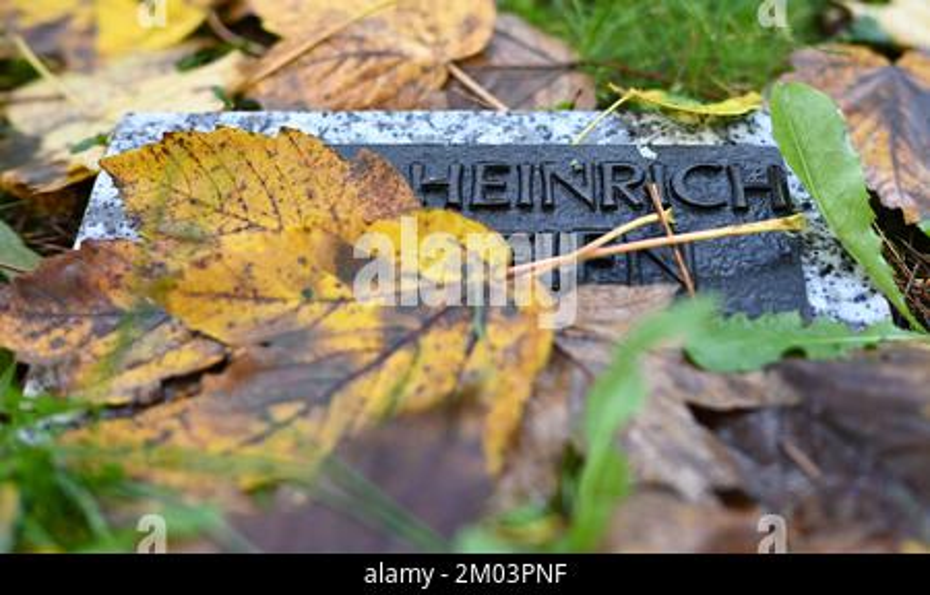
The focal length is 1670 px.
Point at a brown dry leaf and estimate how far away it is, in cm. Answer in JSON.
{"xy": [308, 302], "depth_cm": 55.9}
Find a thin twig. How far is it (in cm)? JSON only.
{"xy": [705, 236], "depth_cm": 60.9}
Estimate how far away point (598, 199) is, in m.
0.64
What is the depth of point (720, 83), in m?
0.77
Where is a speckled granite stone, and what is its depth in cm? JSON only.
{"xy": [501, 131], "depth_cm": 68.4}
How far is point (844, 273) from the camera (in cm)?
61.7
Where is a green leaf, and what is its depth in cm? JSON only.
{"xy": [616, 414], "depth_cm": 47.8}
